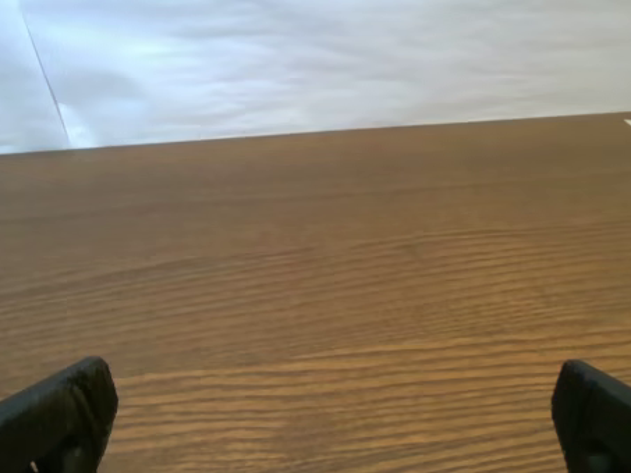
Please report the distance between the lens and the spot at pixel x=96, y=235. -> 43.7 cm
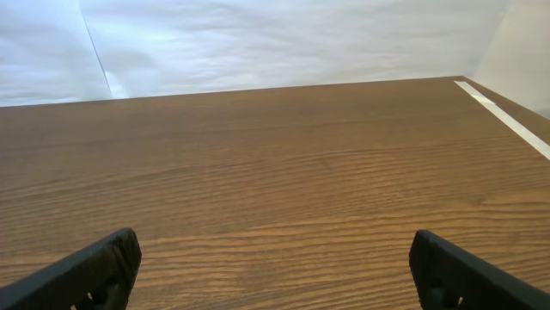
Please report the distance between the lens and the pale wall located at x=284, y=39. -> 56.6 cm
